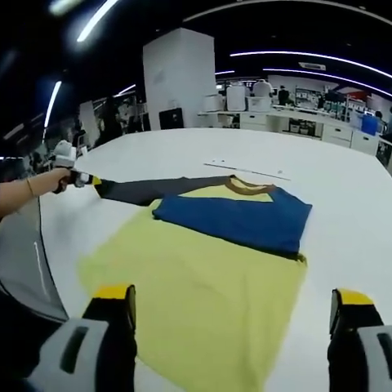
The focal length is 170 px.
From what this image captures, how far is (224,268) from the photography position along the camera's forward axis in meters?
0.23

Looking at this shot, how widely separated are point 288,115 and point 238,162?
2018 millimetres

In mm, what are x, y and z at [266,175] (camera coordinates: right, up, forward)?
(200, 62, 461)

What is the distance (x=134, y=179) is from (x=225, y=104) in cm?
230.3

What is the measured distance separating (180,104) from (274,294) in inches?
118.87

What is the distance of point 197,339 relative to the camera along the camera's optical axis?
0.492 feet

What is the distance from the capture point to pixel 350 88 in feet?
10.34

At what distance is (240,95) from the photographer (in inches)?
82.32

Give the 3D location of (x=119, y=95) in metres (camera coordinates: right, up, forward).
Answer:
(-2.671, 3.267, 4.601)

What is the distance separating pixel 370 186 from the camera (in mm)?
336

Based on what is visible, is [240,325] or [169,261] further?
[169,261]

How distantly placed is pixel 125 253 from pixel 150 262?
2.49 inches

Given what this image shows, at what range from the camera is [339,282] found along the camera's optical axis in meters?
0.16

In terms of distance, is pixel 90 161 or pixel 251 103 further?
pixel 251 103

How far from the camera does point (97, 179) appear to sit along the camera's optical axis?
480mm

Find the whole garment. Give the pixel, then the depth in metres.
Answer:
[204, 261], 0.250 metres

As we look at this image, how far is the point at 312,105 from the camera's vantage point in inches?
165.44

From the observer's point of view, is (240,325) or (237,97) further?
(237,97)
